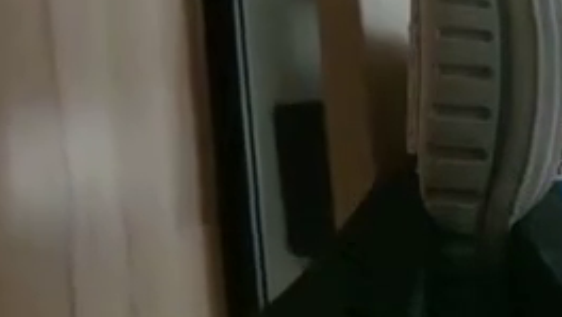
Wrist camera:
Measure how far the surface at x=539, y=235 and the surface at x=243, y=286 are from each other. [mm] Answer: Around 354 millimeters.
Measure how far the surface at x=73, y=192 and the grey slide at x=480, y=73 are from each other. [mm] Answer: Around 249 millimeters.
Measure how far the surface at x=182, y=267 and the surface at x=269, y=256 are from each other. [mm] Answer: Around 64 millimeters.
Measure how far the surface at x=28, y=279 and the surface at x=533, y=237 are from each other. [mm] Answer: Around 240 millimeters.
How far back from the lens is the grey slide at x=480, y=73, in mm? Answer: Around 82 millimeters.
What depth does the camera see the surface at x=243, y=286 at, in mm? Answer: Around 422 millimeters.
